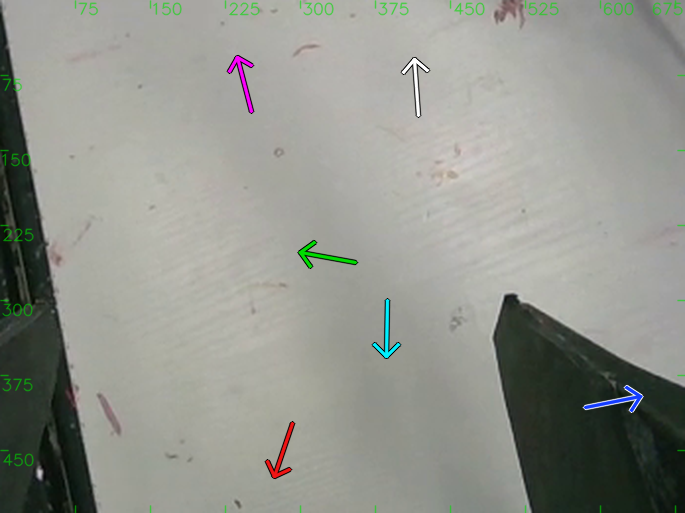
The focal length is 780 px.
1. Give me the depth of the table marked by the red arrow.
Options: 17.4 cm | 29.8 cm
29.8 cm
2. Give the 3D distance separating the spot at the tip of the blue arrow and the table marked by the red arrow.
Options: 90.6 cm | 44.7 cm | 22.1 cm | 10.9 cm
22.1 cm
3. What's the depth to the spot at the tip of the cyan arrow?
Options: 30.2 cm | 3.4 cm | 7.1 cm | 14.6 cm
30.2 cm
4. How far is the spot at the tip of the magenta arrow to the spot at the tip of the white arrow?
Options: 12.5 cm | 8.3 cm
8.3 cm
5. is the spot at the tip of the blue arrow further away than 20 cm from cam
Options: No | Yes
No
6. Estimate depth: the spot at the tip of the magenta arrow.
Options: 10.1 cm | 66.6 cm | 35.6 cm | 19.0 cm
35.6 cm
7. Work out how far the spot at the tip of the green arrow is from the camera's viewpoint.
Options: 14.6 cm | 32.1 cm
32.1 cm
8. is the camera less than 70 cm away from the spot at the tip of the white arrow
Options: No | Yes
Yes
